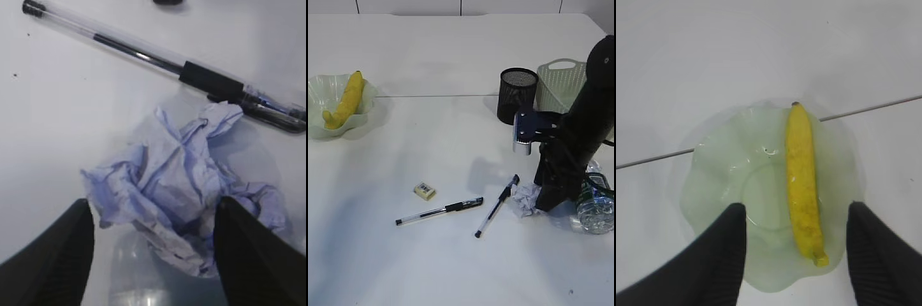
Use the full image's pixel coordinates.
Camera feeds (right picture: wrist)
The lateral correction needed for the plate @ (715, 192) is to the left.
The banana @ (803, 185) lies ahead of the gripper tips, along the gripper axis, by 24.5 cm.
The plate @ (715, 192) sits 40.4 cm from the camera.
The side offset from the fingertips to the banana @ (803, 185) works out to 1.1 cm right.
